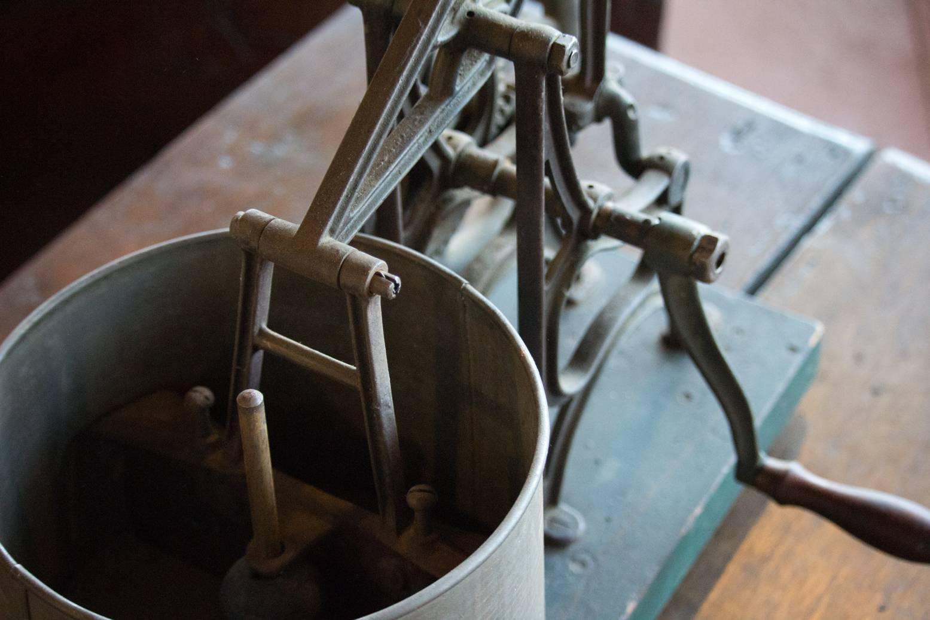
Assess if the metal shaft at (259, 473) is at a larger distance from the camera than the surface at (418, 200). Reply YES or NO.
NO
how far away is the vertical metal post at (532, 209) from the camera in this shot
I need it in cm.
It's roughly 89.0 cm from the lens.
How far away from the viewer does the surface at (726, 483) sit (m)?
Approximately 1.126 m.
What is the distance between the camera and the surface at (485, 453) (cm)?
Maybe 87.2 cm.
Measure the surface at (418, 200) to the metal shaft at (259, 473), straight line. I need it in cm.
~25.0 cm
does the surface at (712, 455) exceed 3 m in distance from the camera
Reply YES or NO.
NO
